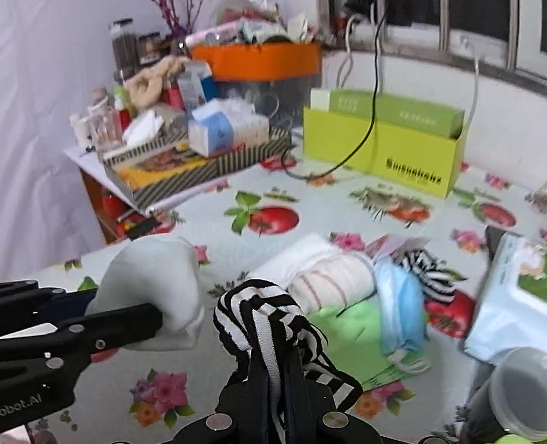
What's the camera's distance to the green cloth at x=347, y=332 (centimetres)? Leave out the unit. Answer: 23.5
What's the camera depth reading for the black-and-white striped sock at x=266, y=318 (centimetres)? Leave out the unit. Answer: 11.8
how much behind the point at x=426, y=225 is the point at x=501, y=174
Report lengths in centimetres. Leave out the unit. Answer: 12.2
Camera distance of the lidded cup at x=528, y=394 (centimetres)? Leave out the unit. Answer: 13.7
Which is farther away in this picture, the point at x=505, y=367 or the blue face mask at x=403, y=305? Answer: blue face mask at x=403, y=305
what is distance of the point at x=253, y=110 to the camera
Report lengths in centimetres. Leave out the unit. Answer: 67.8
